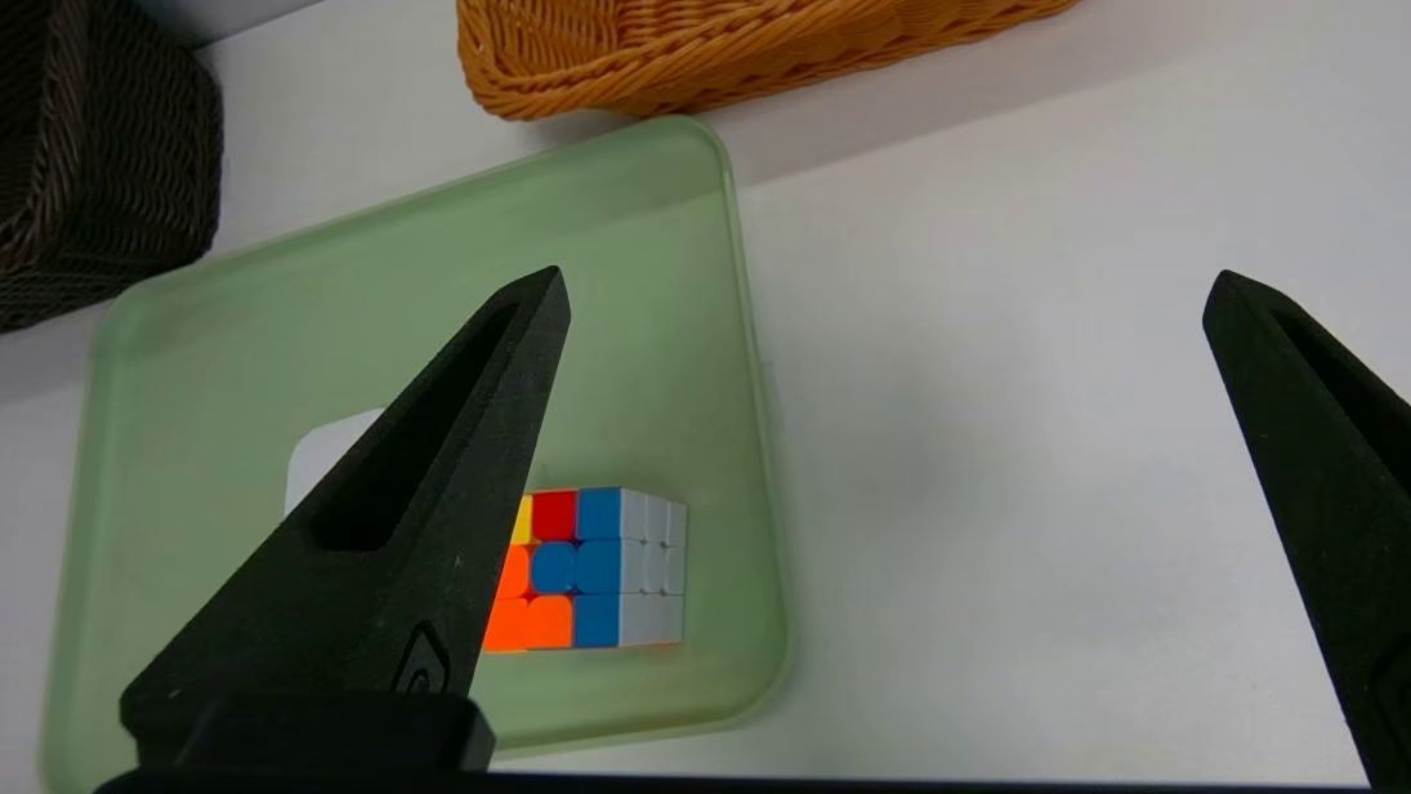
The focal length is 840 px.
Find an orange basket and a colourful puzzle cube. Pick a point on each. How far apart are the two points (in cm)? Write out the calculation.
Orange basket: pixel (634, 16), depth ≈ 41.9 cm
Colourful puzzle cube: pixel (589, 596), depth ≈ 29.3 cm
Difference across the image ≈ 25.2 cm
Depth difference = 41.9 - 29.3 = 12.6 cm
Distance = √(difference across the image² + depth difference²) = √(25.2² + 12.6²) = 28.2 cm
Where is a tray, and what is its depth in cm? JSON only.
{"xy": [268, 340], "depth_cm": 44.1}
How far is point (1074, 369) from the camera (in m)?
0.325
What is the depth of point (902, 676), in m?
0.311
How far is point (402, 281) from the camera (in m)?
0.427
